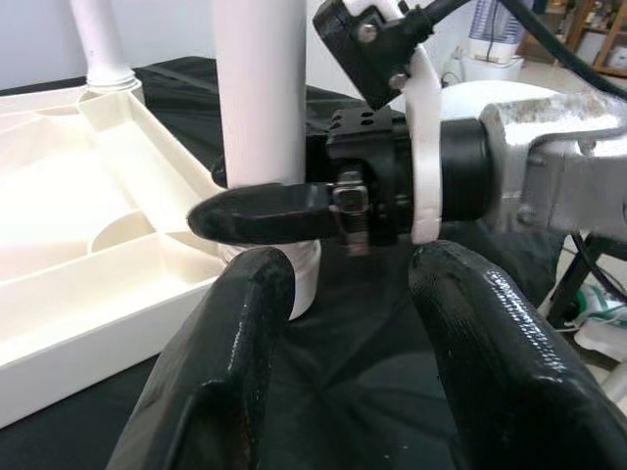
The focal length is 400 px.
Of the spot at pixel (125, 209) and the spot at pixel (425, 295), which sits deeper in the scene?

the spot at pixel (125, 209)

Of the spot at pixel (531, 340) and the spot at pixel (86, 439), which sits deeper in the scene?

the spot at pixel (86, 439)

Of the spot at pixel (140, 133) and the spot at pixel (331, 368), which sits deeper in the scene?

the spot at pixel (140, 133)

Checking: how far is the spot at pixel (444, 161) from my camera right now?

roughly 16.0 centimetres

